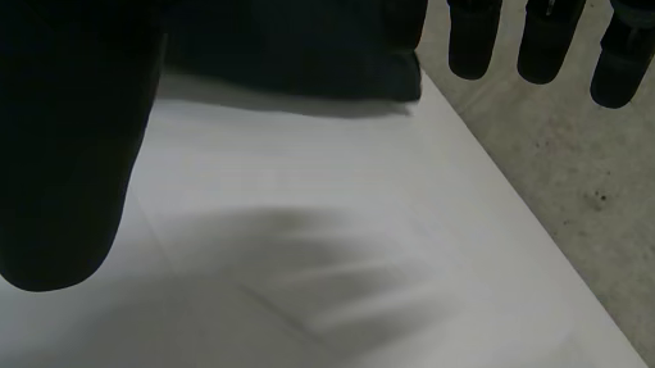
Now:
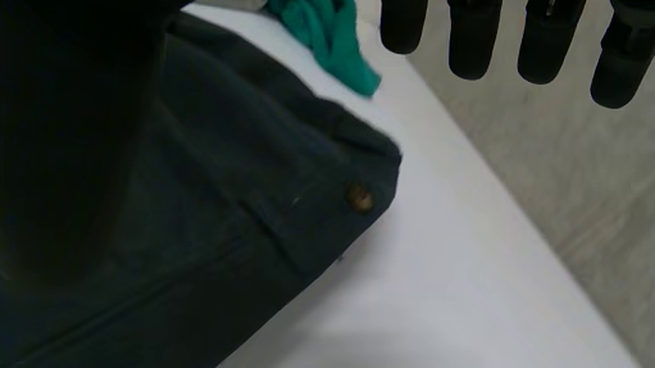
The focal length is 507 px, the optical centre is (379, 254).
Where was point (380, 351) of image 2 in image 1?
[327, 147]
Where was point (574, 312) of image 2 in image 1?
[476, 155]
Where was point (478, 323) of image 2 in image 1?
[404, 144]
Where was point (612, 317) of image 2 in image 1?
[505, 164]
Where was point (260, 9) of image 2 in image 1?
out of view
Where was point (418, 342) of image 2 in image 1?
[358, 147]
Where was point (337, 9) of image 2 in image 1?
out of view
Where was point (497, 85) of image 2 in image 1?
out of view
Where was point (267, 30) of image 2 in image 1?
out of view
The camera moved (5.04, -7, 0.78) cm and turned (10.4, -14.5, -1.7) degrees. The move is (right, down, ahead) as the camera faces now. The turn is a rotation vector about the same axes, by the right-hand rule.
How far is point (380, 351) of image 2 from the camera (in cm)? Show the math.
Same point in image 1: (327, 147)
Lens distortion: small
Without the rotation = (327, 147) rotated by (-10.4, 14.5, 1.7) degrees = (458, 241)
Disparity in y = 241 − 351 = -110 px
Pixels from centre = 241 − 254 = -13 px
Depth = (focal length × move down − pixels from centre × move ahead) / disparity = (507 × (-7) − (-13) × 0.78) / (-110) = (-3549 − (-10.14)) / (-110) = -3538.86 / (-110) = 32.2 cm
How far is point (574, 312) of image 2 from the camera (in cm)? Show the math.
Same point in image 1: (476, 155)
Lens distortion: small
Without the rotation = (476, 155) rotated by (-10.4, 14.5, 1.7) degrees = (618, 249)
Disparity in y = 249 − 312 = -63 px
Pixels from centre = 249 − 254 = -5 px
Depth = (focal length × move down − pixels from centre × move ahead) / disparity = (507 × (-7) − (-5) × 0.78) / (-63) = (-3549 − (-3.9)) / (-63) = -3545.1 / (-63) = 56.3 cm
